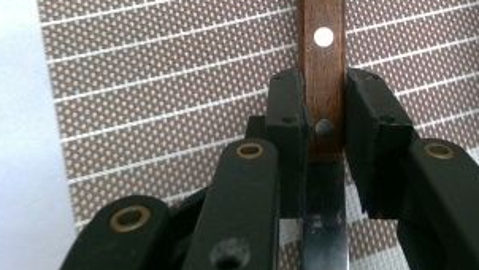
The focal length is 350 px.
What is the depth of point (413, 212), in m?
0.070
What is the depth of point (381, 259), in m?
0.109
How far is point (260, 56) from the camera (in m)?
0.118
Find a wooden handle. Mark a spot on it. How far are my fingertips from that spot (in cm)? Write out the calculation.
Where the fingertips would meet: pixel (319, 100), depth ~ 11.2 cm
Wooden handle: pixel (324, 21), depth ~ 9.6 cm
Forward = object depth - fingertip depth = 9.6 - 11.2 = -1.6 cm
Right of the fingertips ~ 0.0 cm
Down from the fingertips ~ -2.2 cm
Straight-line distance = sqrt(forward**2 + right**2 + down**2) = sqrt((-1.6)**2 + 0.0**2 + (-2.2)**2) = 2.7 cm
